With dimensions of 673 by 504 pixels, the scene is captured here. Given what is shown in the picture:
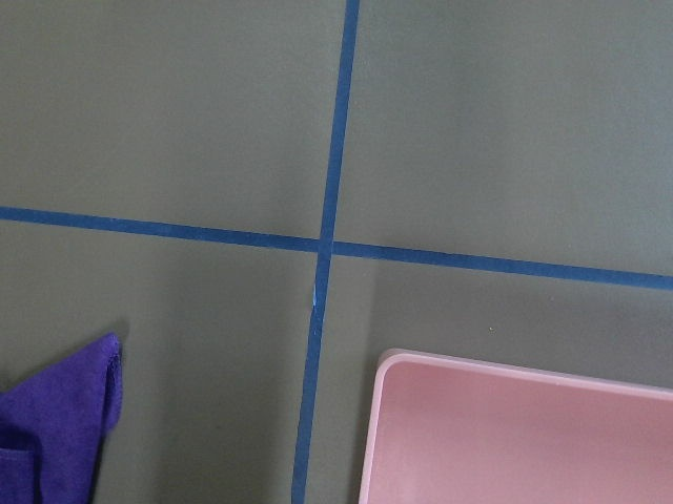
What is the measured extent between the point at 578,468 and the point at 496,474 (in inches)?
2.27

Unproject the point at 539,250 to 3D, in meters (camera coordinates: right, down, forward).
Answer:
(0.148, 0.000, 0.357)

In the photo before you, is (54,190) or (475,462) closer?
(475,462)

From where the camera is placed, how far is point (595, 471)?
340 mm

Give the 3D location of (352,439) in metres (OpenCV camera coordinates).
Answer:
(0.011, 0.136, 0.350)

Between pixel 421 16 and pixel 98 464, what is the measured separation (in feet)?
1.360

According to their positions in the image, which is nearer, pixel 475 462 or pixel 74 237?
pixel 475 462

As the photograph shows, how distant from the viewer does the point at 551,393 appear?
0.344m

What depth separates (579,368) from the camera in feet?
1.147

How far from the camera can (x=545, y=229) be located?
358 mm

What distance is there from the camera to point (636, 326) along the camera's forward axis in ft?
1.154

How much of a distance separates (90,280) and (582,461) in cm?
37.8

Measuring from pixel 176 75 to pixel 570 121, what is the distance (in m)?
0.299

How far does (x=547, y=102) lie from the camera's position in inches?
14.32

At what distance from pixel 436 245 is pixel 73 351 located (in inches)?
11.10

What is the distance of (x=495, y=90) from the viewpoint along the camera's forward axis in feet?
1.198

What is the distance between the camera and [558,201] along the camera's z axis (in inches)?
14.13

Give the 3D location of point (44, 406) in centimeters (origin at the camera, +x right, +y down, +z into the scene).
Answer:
(-20.3, 10.9, 33.6)

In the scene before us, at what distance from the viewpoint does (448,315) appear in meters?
0.355

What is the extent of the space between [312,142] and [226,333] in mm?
156
